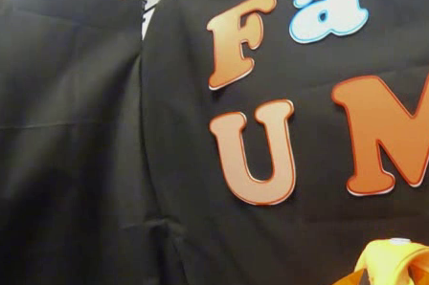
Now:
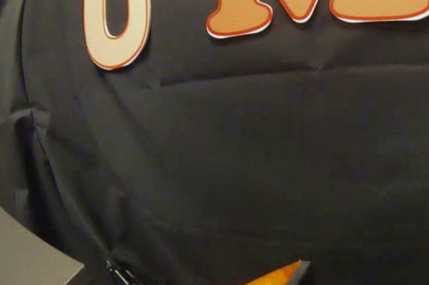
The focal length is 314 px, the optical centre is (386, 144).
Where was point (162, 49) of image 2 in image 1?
[305, 195]
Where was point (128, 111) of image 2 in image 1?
[271, 235]
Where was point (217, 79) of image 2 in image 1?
[357, 221]
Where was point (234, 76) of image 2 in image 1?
[370, 219]
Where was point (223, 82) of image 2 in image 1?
[362, 223]
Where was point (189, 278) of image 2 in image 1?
out of view
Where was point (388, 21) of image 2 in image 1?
out of view
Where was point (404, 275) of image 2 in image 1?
out of view
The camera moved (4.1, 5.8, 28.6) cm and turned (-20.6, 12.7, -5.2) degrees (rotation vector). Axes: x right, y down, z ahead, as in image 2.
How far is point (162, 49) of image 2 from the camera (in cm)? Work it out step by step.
Same point in image 1: (305, 195)
Lens distortion: too large to triangulate
Depth ≈ 46.4 cm
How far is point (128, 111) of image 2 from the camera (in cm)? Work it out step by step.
Same point in image 1: (271, 235)
Lens distortion: too large to triangulate
Depth ≈ 51.8 cm
